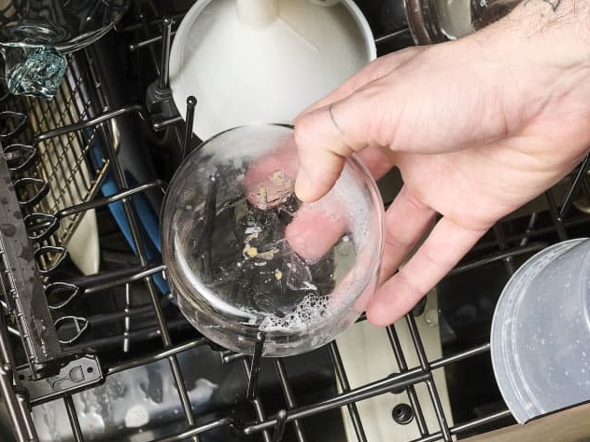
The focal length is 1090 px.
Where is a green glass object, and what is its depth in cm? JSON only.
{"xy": [37, 73], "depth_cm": 51.2}
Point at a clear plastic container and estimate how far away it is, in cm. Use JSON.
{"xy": [268, 244], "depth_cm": 50.0}
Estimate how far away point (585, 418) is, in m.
0.422
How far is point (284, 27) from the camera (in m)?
0.533
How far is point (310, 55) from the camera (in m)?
0.541
